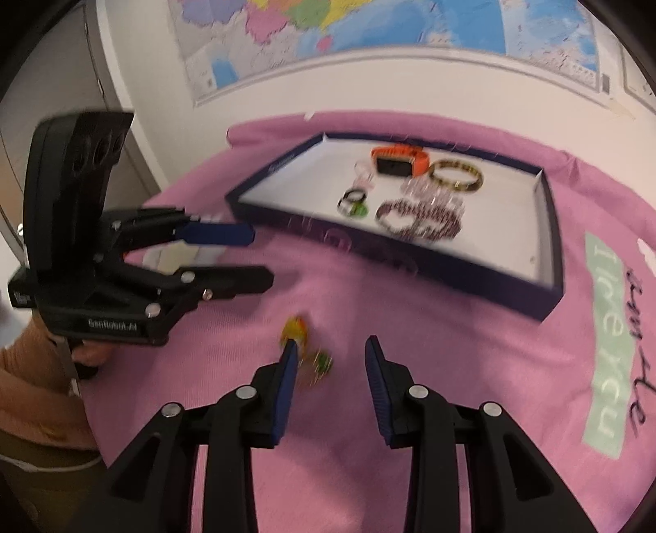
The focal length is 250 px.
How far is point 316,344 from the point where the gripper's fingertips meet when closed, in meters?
0.02

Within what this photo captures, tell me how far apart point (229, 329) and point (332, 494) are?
0.12 metres

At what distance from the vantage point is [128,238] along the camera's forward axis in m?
0.13

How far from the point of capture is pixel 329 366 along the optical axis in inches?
5.28

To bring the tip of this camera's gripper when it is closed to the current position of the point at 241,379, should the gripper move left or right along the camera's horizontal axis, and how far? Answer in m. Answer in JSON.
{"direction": "left", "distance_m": 0.054}

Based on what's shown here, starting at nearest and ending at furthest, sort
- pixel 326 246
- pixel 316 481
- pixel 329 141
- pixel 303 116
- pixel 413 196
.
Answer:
pixel 316 481
pixel 326 246
pixel 413 196
pixel 329 141
pixel 303 116

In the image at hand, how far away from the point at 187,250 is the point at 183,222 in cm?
9.5

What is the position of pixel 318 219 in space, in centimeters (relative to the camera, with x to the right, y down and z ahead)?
(-0.8, -4.6, 17.7)

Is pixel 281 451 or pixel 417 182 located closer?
pixel 281 451

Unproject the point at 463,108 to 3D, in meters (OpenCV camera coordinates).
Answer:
(0.183, -0.240, 0.246)

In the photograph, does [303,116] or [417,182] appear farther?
[303,116]

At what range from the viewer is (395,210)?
20.8 centimetres

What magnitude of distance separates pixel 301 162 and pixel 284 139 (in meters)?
0.20

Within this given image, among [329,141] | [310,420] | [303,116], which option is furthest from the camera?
[303,116]

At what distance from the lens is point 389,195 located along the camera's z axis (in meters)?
0.23

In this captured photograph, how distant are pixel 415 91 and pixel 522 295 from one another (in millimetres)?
323

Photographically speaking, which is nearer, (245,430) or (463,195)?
(245,430)

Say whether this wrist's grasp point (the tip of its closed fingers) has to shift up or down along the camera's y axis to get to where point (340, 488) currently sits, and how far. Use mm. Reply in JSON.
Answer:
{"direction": "down", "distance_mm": 61}

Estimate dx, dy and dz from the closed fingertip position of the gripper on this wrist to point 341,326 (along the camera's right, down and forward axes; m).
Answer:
(0.006, -0.010, 0.021)

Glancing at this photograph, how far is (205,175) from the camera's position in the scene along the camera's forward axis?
0.40 metres

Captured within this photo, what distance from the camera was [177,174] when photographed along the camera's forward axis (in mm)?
981

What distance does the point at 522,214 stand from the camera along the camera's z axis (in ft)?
0.58

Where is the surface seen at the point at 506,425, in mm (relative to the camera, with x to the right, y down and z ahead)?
(55, 44, 54)

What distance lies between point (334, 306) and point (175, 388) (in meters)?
0.13

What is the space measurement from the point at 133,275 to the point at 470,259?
6.93 inches

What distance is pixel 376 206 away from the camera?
0.719ft

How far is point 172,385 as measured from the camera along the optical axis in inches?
5.55
